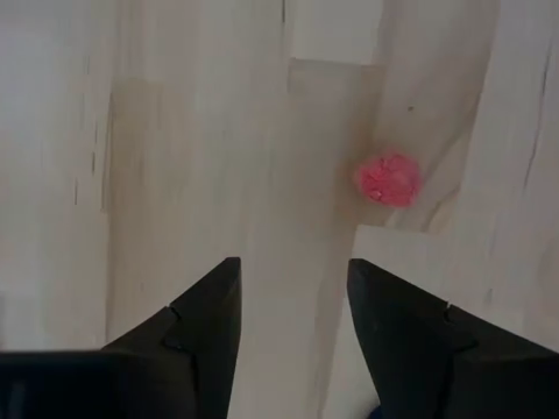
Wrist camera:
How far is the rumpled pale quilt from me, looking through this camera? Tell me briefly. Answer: I can't find the rumpled pale quilt in this picture.
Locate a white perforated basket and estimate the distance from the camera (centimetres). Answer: This image doesn't seem to have a white perforated basket in it.
